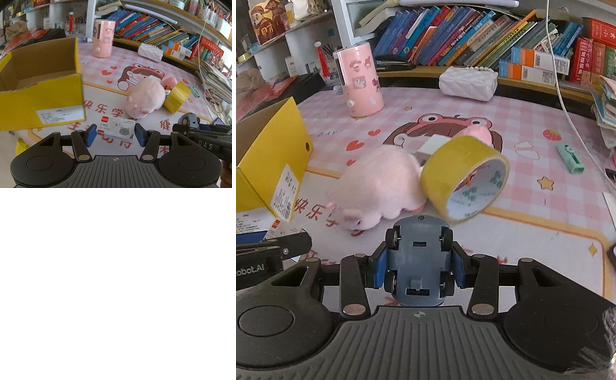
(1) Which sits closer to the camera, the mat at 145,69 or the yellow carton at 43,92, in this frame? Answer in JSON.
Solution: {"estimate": "yellow carton"}
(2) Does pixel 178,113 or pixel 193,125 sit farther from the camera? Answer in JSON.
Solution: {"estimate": "pixel 178,113"}
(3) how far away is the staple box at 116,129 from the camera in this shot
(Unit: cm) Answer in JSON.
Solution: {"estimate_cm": 13.7}
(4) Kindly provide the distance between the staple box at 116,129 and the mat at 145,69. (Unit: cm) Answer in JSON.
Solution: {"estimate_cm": 33.8}
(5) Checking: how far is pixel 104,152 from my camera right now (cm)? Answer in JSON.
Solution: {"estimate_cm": 18.0}
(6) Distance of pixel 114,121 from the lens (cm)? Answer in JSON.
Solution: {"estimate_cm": 14.5}
